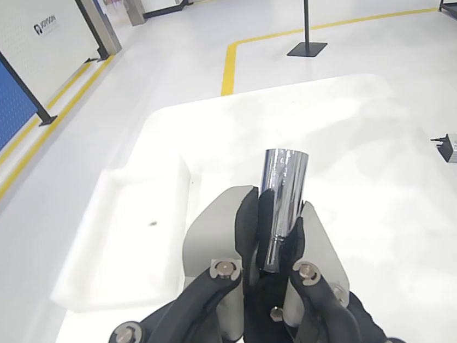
How far does the shiny chrome cylinder extend at its longest? 52mm
the shiny chrome cylinder, width 18mm
Which sits closer to the camera, the shiny chrome cylinder or the shallow white foam tray at pixel [125, 256], in this frame? the shiny chrome cylinder
